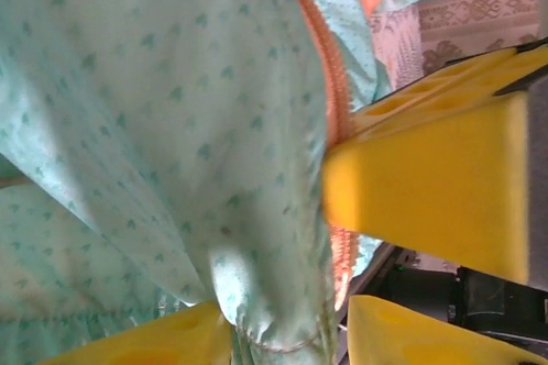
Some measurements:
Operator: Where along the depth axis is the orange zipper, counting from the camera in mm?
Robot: Depth: 91 mm.
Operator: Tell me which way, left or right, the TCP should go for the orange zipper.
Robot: Confirmed: right.
